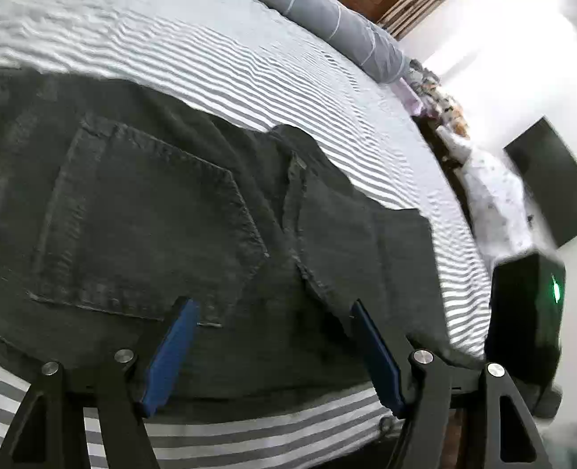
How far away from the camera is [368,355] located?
0.087 m

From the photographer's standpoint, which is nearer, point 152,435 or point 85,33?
point 152,435

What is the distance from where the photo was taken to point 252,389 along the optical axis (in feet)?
0.463

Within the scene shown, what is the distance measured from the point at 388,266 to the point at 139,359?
0.285 meters

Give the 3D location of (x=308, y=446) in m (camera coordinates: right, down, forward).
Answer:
(0.018, 0.162, 0.162)

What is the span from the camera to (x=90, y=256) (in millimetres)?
108

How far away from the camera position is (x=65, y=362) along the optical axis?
81 mm

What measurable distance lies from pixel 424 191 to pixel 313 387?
561 mm

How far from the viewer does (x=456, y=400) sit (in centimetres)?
6.0

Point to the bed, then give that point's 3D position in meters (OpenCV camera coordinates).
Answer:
(227, 430), at (-0.035, 0.119, 0.130)

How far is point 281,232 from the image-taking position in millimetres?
203

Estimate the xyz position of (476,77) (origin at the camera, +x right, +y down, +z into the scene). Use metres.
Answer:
(1.897, -1.520, 1.877)

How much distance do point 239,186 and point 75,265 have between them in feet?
0.400

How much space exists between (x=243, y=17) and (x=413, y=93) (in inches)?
79.75

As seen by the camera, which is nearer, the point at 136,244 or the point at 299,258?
the point at 136,244

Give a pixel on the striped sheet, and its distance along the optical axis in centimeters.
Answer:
[191, 48], 26.9 centimeters

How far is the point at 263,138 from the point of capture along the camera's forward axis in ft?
0.751

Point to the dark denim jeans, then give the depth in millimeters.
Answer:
[165, 213], 144 millimeters

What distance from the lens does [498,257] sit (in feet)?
4.212

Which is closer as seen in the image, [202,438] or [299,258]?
[202,438]
